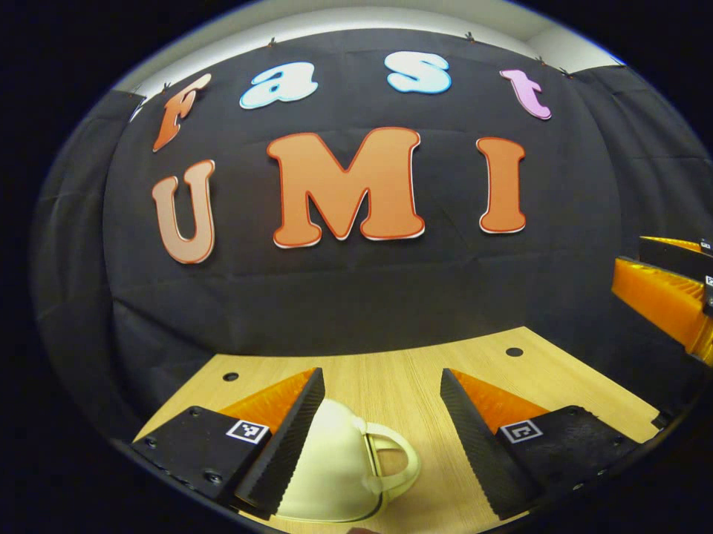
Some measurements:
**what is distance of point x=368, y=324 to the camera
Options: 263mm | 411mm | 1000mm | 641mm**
641mm

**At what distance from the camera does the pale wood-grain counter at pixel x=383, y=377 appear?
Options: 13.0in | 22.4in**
22.4in

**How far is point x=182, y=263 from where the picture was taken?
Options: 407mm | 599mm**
599mm

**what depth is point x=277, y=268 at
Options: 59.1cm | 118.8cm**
59.1cm

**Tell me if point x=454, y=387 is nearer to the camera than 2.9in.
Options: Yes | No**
No

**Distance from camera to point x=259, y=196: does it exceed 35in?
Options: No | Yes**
No

